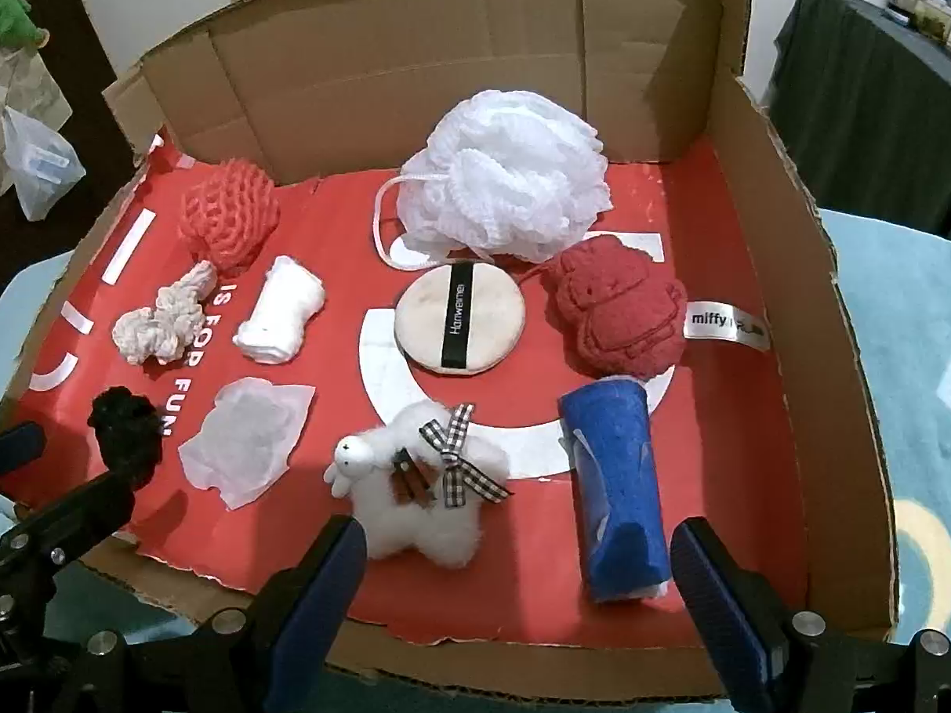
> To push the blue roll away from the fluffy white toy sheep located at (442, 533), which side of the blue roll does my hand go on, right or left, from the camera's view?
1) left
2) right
1
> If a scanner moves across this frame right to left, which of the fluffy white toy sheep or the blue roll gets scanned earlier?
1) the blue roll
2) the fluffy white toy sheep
1
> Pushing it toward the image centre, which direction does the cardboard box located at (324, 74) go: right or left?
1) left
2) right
2
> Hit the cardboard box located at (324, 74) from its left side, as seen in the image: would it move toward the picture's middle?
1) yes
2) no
1
